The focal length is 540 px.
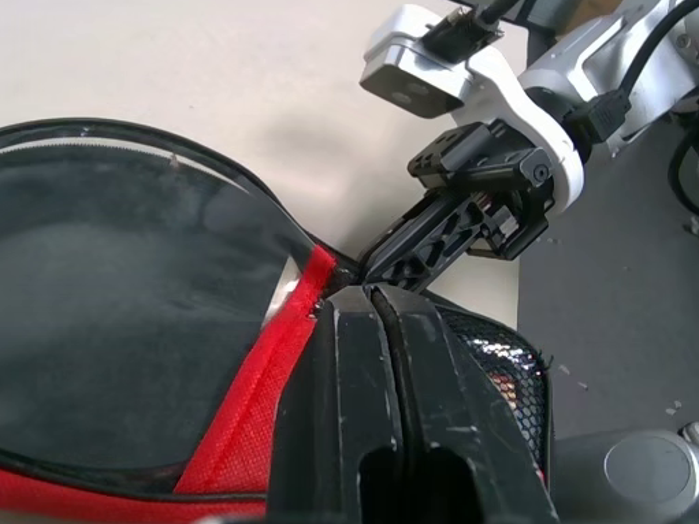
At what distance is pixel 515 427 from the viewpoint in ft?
0.22

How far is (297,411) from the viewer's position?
67mm

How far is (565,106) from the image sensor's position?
238 millimetres

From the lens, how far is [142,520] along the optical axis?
163 mm

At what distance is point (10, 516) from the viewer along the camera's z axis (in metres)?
0.16

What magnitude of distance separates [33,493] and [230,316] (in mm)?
91

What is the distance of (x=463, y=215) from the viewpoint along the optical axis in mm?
221

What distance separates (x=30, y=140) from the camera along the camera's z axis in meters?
0.22

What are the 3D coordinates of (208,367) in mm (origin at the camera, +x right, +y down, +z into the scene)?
(-53, 40, 201)

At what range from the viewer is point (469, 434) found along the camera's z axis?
62 millimetres

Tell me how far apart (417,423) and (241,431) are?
13.7cm

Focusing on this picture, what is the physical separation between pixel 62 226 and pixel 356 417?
0.645ft

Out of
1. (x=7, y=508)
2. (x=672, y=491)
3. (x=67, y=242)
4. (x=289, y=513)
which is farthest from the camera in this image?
(x=672, y=491)

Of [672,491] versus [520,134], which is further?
[672,491]

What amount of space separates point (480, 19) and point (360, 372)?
170mm

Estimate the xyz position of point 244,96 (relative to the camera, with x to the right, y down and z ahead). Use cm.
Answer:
(-7.4, -11.5, 37.3)

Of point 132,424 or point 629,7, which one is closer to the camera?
point 132,424

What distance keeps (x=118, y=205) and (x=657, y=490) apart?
1.114ft

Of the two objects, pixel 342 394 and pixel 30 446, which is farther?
pixel 30 446

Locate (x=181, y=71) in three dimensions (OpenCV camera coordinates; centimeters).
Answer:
(-11.9, -13.4, 37.4)

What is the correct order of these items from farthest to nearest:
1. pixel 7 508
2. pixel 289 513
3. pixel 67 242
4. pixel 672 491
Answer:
pixel 672 491 → pixel 67 242 → pixel 7 508 → pixel 289 513

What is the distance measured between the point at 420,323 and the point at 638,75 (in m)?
0.21

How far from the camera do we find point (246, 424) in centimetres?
18.7
